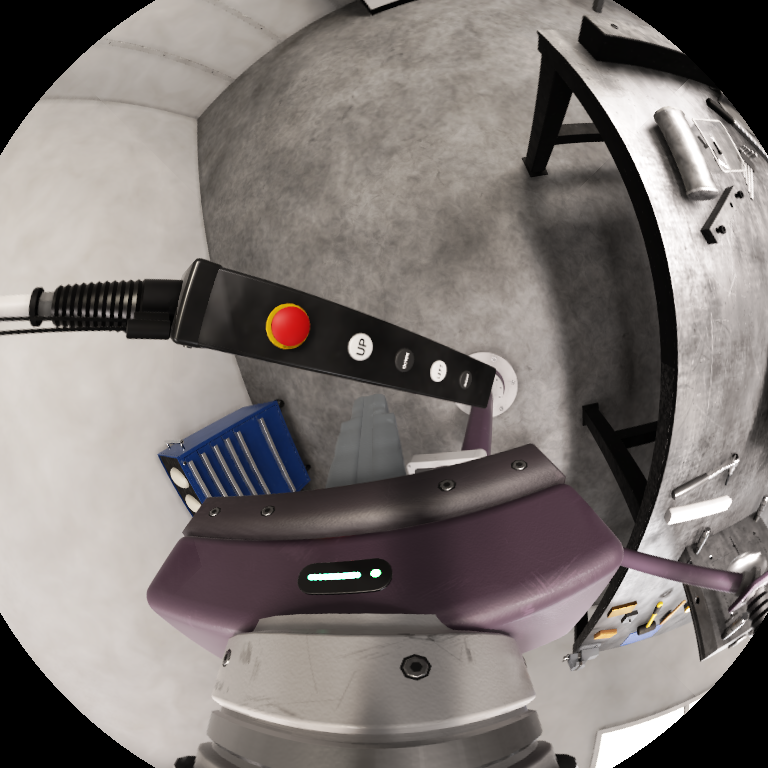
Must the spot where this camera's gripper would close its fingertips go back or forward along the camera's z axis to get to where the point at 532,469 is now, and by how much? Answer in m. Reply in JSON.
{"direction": "back", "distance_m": 0.124}

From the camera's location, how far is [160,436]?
1.353 meters

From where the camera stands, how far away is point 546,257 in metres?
1.031

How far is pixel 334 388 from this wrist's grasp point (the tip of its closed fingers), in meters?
1.585

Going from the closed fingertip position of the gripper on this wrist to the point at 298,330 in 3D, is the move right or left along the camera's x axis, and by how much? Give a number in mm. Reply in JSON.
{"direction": "left", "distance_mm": 60}

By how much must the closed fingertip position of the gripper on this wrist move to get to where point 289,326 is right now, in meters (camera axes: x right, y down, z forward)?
(-0.066, -0.064, 0.014)

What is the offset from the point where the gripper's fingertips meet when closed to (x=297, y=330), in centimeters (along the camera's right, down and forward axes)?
(-6.1, -6.1, 1.8)

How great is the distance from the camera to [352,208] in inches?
51.28

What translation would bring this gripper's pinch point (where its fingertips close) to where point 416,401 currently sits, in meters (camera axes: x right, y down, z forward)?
(0.195, 0.082, 1.360)

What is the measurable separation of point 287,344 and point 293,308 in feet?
0.096

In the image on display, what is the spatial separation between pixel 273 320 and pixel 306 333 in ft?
0.097

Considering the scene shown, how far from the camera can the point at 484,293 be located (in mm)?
1213

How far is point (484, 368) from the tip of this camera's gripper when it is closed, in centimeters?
24.5

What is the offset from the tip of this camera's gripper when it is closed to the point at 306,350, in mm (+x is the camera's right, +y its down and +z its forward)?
(-59, -48, 39)

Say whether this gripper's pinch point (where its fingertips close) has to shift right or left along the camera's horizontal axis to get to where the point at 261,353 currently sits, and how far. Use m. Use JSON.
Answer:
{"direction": "left", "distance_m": 0.092}

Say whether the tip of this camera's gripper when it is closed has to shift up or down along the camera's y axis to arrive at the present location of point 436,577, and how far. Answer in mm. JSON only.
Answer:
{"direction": "down", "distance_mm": 16}

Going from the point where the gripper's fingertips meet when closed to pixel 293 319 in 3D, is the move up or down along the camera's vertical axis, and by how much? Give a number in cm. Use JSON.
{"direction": "up", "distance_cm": 6.9}

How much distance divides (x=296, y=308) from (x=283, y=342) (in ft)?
0.095

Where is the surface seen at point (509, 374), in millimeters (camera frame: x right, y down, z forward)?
(628, -47, 1248)

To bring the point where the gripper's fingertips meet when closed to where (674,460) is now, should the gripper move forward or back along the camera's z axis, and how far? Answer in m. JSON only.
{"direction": "forward", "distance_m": 0.170}
